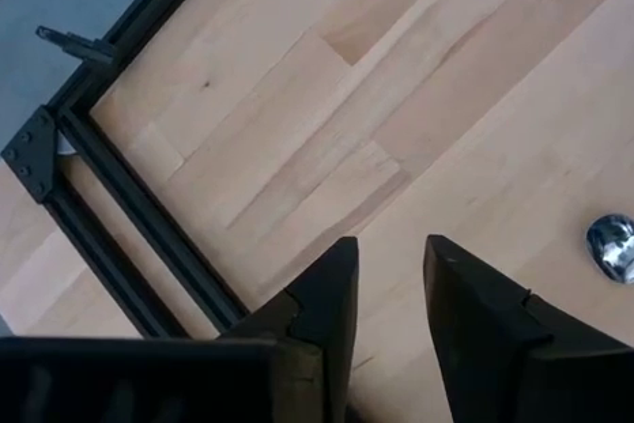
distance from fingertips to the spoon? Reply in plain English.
The straight-line distance between the gripper tips and the spoon is 0.239m.
